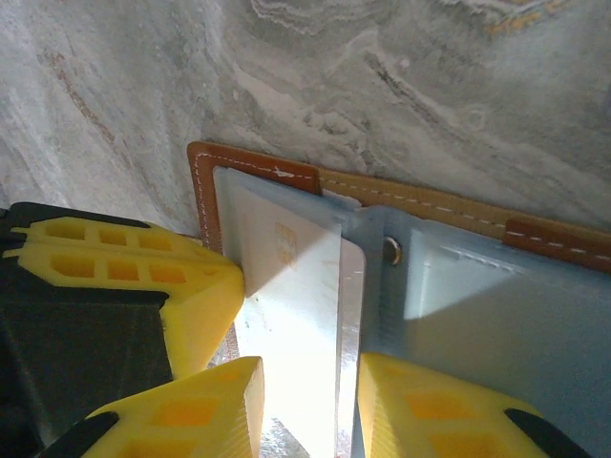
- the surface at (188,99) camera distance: 5 inches
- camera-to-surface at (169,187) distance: 6 inches
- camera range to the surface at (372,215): 3 inches
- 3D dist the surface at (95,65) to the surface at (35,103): 5 inches
